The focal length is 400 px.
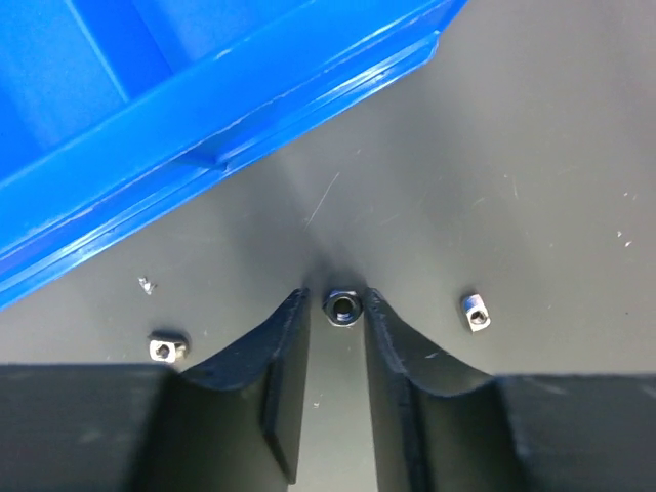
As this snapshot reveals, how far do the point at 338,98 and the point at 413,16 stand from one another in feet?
0.233

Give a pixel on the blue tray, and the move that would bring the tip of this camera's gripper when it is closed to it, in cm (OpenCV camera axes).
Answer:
(205, 123), offset (-2.1, -3.8, -8.8)

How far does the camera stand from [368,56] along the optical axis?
4.31 inches

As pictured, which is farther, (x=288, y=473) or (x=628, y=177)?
(x=628, y=177)

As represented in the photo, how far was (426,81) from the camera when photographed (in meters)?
0.142

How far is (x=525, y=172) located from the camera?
0.147m

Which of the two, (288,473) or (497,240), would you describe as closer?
(288,473)

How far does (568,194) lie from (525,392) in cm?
13.9

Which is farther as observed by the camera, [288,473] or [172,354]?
[172,354]

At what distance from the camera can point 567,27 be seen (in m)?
0.140

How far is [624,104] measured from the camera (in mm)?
143

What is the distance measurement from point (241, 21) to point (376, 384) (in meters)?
0.123

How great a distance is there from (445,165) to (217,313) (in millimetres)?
101

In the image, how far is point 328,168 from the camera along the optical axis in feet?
0.477

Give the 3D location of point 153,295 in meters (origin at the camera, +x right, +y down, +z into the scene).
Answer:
(-0.068, 0.019, 0.151)

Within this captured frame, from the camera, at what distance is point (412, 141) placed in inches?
5.69

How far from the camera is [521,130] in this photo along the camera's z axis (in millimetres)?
144

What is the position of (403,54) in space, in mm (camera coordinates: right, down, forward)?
(21, -59, 122)

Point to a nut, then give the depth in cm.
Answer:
(341, 308), 15.2 cm
